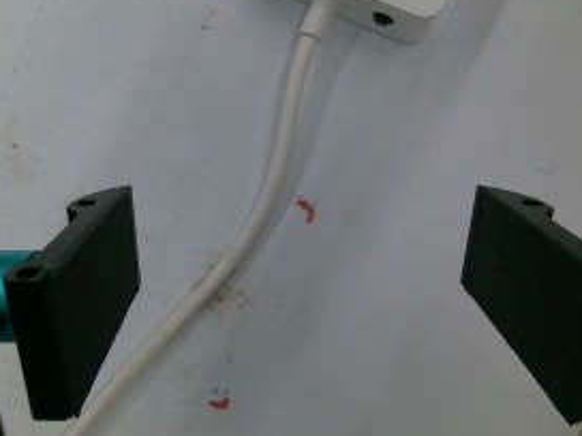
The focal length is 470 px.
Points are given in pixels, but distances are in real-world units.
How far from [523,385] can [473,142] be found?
0.350 feet

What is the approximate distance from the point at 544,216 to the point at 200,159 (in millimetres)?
148

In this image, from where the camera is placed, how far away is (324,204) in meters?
0.206

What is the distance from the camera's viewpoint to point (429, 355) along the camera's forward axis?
207 mm

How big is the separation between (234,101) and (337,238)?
0.249 feet

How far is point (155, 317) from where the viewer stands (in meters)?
0.211

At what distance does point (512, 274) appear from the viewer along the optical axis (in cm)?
9.6

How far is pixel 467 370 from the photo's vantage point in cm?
20.6

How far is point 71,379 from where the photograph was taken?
0.242 feet

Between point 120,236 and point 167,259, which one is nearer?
point 120,236

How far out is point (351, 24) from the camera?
0.202 metres

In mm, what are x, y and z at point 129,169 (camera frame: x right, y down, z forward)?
(-74, -22, 208)

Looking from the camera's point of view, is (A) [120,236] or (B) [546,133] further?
(B) [546,133]

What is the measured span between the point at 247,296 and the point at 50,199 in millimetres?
103

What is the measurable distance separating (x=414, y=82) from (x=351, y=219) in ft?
0.212

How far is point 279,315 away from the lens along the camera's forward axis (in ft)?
0.684

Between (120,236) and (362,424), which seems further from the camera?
(362,424)

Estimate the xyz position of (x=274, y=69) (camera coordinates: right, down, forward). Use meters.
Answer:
(-0.007, -0.066, 0.204)

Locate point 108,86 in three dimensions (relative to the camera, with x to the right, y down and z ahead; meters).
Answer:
(-0.084, -0.060, 0.207)

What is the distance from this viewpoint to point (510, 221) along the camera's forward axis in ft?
0.317

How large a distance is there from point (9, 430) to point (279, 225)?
16.4cm
